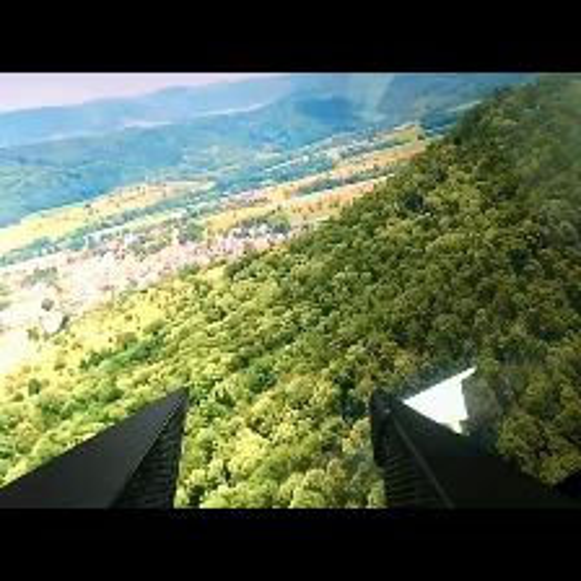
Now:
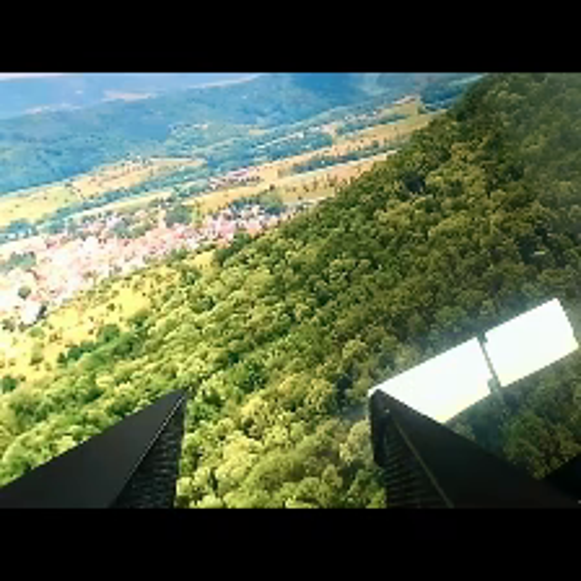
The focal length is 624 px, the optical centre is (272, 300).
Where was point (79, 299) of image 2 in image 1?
[98, 310]
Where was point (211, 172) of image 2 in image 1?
[221, 194]
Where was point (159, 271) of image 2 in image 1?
[173, 284]
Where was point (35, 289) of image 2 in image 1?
[57, 301]
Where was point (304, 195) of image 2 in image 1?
[309, 215]
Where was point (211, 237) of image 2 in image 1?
[221, 253]
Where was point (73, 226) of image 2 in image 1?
[93, 244]
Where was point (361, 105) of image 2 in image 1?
[363, 130]
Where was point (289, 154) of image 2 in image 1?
[294, 177]
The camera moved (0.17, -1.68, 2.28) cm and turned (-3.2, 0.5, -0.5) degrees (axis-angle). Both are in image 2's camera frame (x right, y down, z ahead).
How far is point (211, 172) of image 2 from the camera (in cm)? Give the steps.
In image 1: (221, 194)
Lens distortion: small
Without the rotation = (221, 194) rotated by (3.2, -0.5, 0.5) degrees = (216, 157)
Shift in y = 157 - 172 = -15 px
Pixels from centre = 157 - 300 = -143 px
Depth = (focal length · move down - pixels from centre · move ahead) / shift = (624 · (-1.68) - (-143) · 2.28) / (-15) = (-1048.32 - (-326.04)) / (-15) = -722.28 / (-15) = 48.2 cm
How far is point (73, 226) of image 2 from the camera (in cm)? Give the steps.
In image 1: (93, 244)
Lens distortion: small
Without the rotation = (93, 244) rotated by (3.2, -0.5, 0.5) degrees = (87, 207)
Shift in y = 207 - 226 = -19 px
Pixels from centre = 207 - 300 = -93 px
Depth = (focal length · move down - pixels from centre · move ahead) / shift = (624 · (-1.68) - (-93) · 2.28) / (-19) = (-1048.32 - (-212.04)) / (-19) = -836.28 / (-19) = 44.0 cm
